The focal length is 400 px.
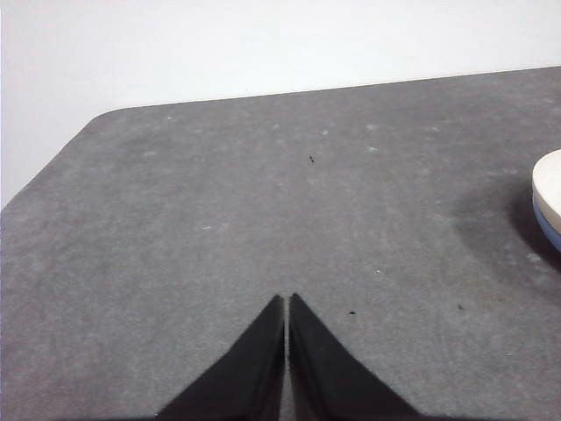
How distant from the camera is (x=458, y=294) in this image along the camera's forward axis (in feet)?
0.92

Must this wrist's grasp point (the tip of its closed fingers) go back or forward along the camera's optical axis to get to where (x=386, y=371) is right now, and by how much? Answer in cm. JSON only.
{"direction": "forward", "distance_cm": 11.1}

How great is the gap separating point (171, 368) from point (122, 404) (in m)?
0.03

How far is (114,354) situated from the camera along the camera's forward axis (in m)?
0.26

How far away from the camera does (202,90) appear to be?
68.3cm

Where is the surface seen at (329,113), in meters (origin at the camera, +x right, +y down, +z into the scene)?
(0.064, -0.148, 0.603)

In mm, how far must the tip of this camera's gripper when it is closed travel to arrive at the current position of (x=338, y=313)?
159

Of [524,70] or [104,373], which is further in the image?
[524,70]

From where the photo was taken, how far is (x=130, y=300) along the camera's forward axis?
300 millimetres

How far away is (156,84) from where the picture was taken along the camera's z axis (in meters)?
0.67

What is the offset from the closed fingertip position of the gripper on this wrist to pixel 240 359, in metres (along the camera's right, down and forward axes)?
(-0.011, 0.002, -0.038)

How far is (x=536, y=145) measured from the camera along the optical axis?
0.46 metres

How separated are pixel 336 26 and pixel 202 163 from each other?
34.1cm

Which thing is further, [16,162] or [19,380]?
[16,162]

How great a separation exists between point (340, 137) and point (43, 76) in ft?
1.64

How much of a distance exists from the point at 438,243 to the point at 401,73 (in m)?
0.46

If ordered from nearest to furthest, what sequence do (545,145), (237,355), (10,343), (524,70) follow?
1. (237,355)
2. (10,343)
3. (545,145)
4. (524,70)

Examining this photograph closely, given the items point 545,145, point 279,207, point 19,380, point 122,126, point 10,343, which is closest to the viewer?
point 19,380

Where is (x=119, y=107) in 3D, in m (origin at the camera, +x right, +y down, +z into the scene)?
(-0.288, -0.178, 0.687)

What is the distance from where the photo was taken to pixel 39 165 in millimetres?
723

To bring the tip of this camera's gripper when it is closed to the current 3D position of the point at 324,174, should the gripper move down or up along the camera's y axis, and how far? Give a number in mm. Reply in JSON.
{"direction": "up", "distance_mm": 70}

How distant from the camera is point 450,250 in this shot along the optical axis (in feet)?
1.05

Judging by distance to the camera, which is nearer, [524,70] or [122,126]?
[122,126]

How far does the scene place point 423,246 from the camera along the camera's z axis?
325 millimetres

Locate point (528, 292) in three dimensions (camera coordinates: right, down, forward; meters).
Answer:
(0.167, 0.056, 0.277)

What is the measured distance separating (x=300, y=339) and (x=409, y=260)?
0.24 metres

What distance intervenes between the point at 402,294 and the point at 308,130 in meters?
0.33
